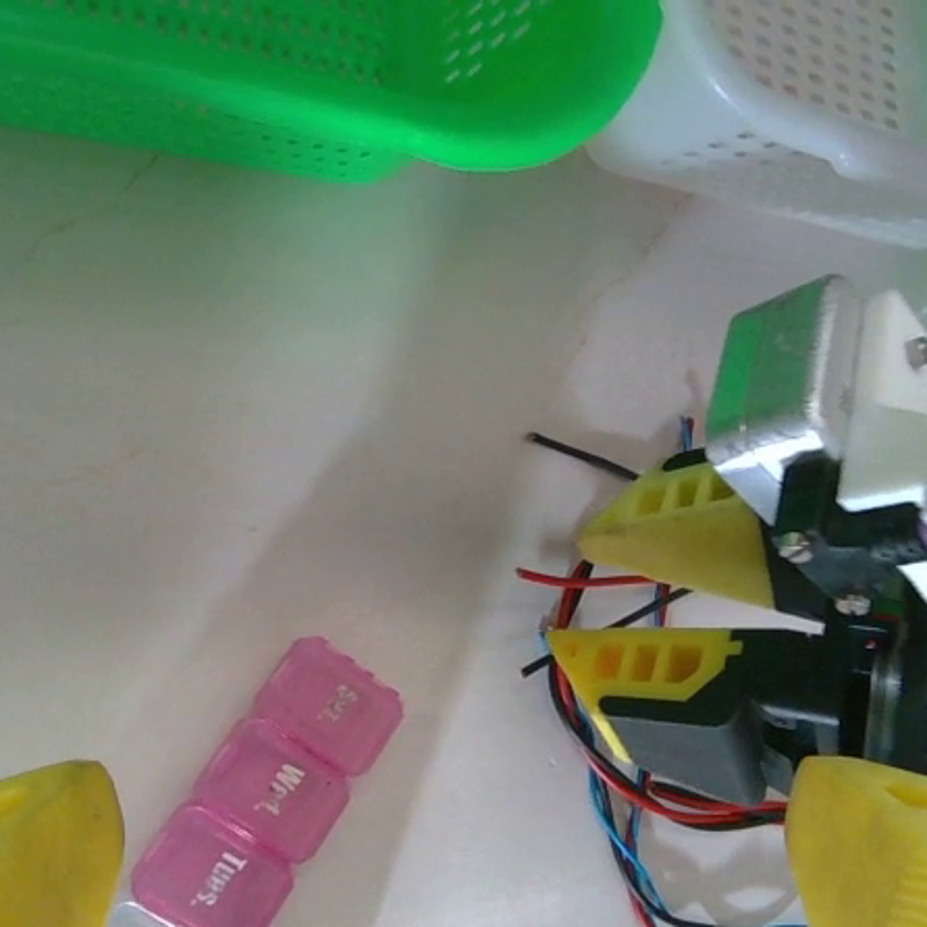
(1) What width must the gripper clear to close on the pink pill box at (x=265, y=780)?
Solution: Just about 2.7 centimeters.
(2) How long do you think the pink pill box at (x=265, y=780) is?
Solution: I'd put the pink pill box at (x=265, y=780) at 4.1 centimeters.
